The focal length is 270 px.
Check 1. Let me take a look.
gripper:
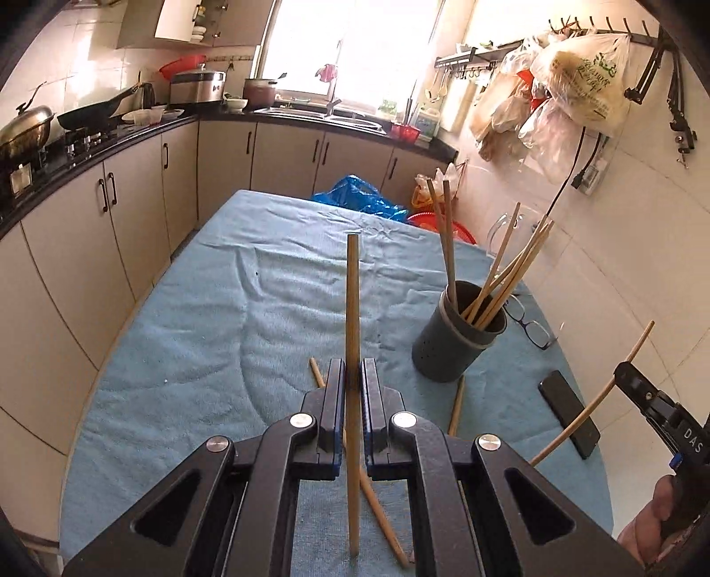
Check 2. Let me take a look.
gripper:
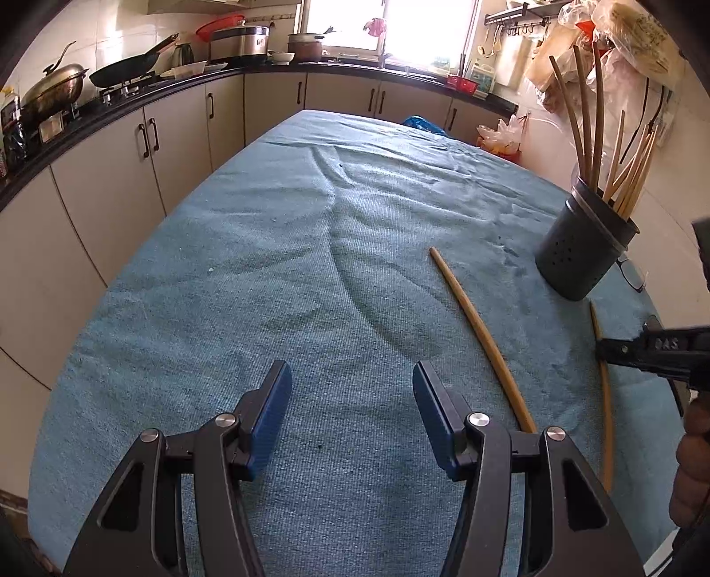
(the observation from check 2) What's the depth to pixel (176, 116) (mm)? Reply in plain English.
I'd estimate 697 mm.
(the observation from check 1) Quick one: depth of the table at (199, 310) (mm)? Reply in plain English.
I'd estimate 291 mm.
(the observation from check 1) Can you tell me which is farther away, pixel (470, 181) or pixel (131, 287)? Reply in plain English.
My answer is pixel (470, 181).
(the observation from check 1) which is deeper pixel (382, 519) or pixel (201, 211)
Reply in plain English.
It would be pixel (201, 211).
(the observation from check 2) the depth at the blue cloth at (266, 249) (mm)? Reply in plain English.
Somewhere near 180 mm.
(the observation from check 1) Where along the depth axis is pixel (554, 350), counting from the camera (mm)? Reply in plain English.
The camera is 418 mm from pixel (554, 350).
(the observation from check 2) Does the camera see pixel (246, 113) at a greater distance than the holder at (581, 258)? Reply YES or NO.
YES
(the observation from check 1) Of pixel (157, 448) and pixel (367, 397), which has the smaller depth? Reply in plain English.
Should be pixel (367, 397).
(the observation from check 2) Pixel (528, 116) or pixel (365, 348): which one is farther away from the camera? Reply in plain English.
Pixel (528, 116), I'd say.
